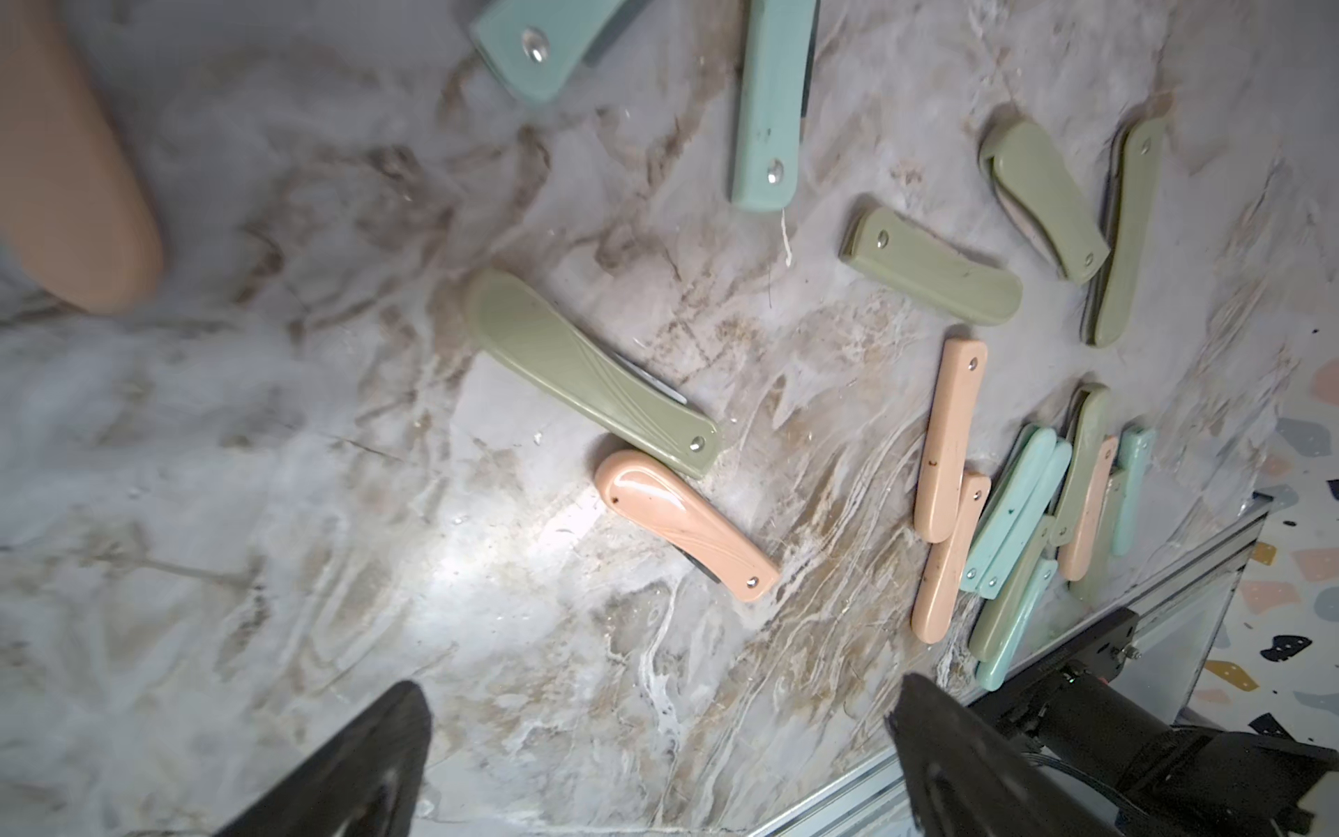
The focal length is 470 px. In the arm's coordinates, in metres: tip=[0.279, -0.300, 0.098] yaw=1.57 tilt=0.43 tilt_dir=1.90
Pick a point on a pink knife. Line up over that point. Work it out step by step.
Pink knife: pixel (681, 533)
Spot straight below the gripper: (566, 506)
Gap right in the image ~ 0.041 m
Gap up in the image ~ -0.014 m
Image right, in the arm's axes = (cos(yaw), sin(yaw)) = (cos(1.57), sin(1.57)) = (0.001, 1.000)
Image up, in the arm's axes = (-sin(yaw), cos(yaw)) = (-1.000, 0.001)
Move = gap right * image right + gap up * image up = 0.041 * (0.001, 1.000) + (-0.014) * (-1.000, 0.001) = (0.014, 0.041) m
New position = tip + move = (0.279, -0.300) + (0.014, 0.041) = (0.293, -0.259) m
Length of the move = sqrt(0.014**2 + 0.041**2) = 0.043 m
Lined up before the move (within 0.02 m)? 0.043 >= 0.02, so no
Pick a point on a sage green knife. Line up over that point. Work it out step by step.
Sage green knife: pixel (581, 370)
Spot straight below the gripper: (566, 506)
Gap right in the image ~ 0.005 m
Gap up in the image ~ 0.048 m
Image right, in the arm's axes = (cos(yaw), sin(yaw)) = (cos(1.57), sin(1.57)) = (0.001, 1.000)
Image up, in the arm's axes = (-sin(yaw), cos(yaw)) = (-1.000, 0.001)
Move = gap right * image right + gap up * image up = 0.005 * (0.001, 1.000) + 0.048 * (-1.000, 0.001) = (-0.048, 0.005) m
New position = tip + move = (0.279, -0.300) + (-0.048, 0.005) = (0.231, -0.295) m
Length of the move = sqrt((-0.048)**2 + 0.005**2) = 0.048 m
Lined up before the move (within 0.02 m)? 0.048 >= 0.02, so no
